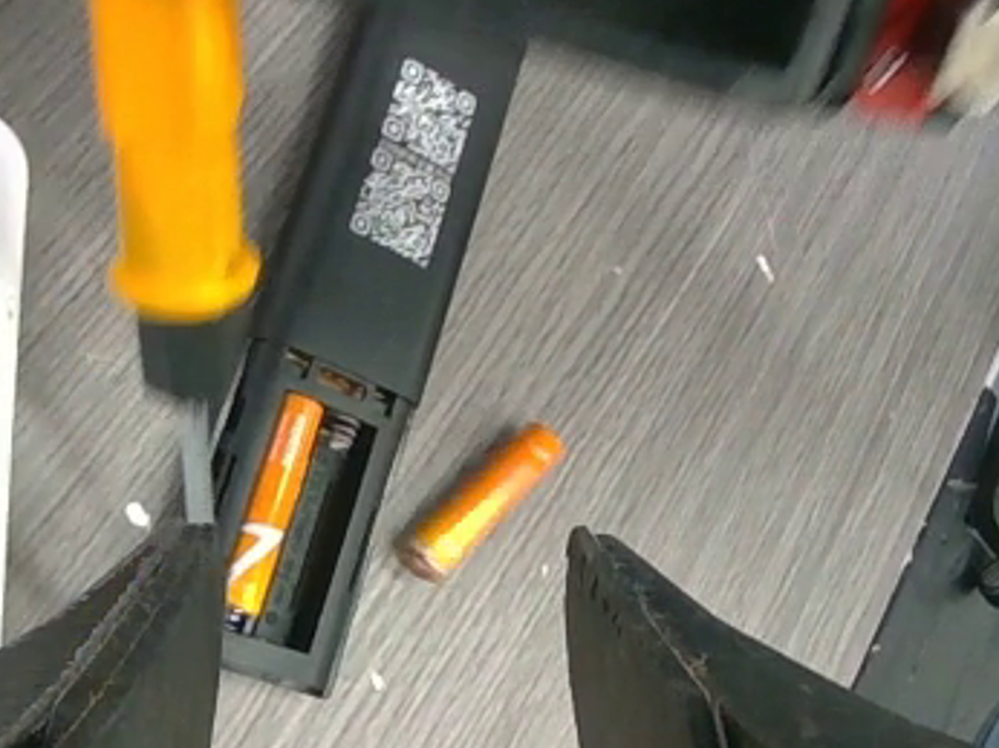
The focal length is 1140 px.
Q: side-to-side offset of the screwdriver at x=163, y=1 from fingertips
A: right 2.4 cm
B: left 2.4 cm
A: B
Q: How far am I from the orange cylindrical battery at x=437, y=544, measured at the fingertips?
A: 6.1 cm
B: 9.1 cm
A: B
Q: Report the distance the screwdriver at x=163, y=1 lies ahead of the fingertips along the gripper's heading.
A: 3.0 cm.
